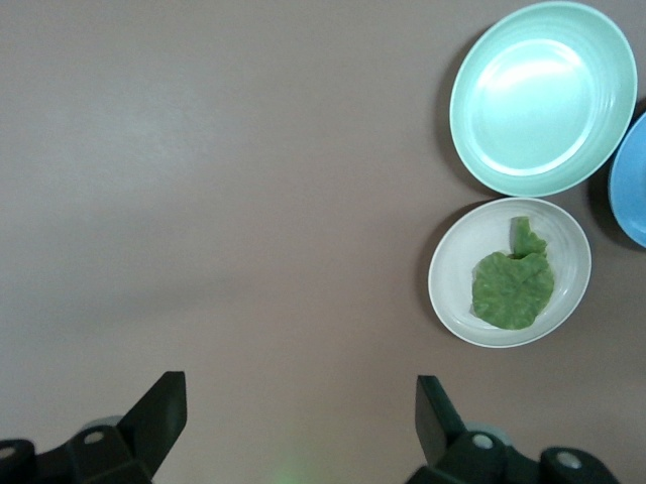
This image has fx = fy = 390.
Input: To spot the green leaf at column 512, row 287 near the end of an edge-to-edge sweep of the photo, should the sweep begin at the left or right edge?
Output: left
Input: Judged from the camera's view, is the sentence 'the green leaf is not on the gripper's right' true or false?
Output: false
